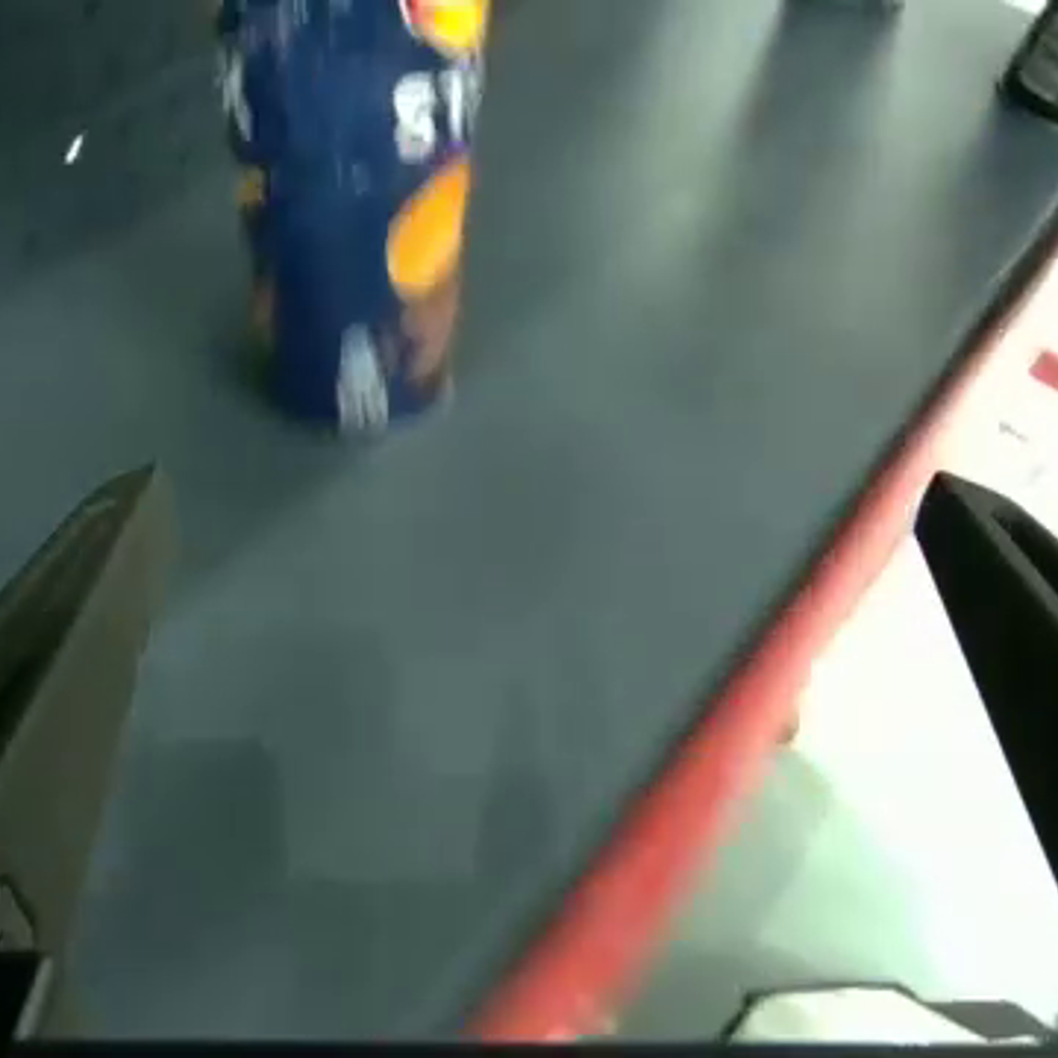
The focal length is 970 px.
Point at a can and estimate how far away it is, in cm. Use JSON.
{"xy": [348, 74], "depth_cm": 22.1}
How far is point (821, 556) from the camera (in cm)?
31.5
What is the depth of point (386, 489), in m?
0.311
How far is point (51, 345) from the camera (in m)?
0.337
